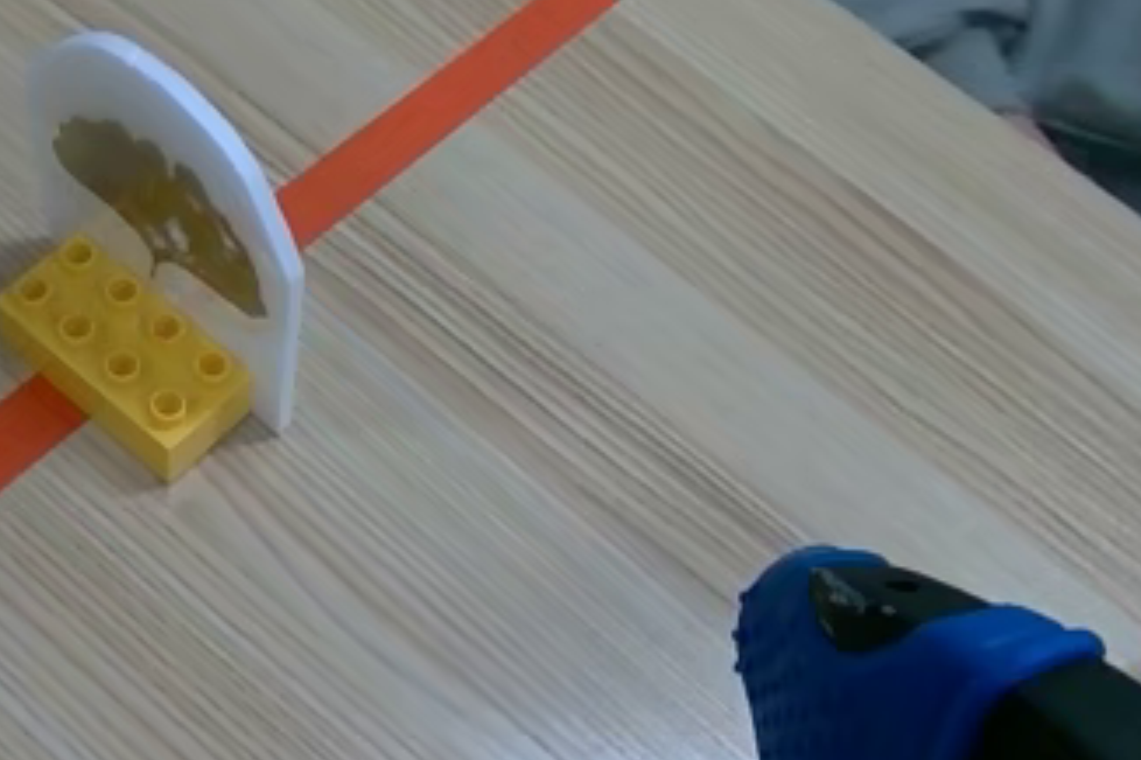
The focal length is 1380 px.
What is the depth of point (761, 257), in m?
0.447
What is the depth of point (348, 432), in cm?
38.6
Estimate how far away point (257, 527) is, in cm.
36.8
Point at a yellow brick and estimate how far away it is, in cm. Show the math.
Location: (85, 320)
Edge pixels: (30, 273), (219, 435)
Apparent size = √((219 - 30)² + (435 - 273)²) = 249 px
Actual size ≈ 6.6 cm
Distance from the camera = focal length · actual size / apparent size = 1380 · 6.6 / 249 = 36.6 cm
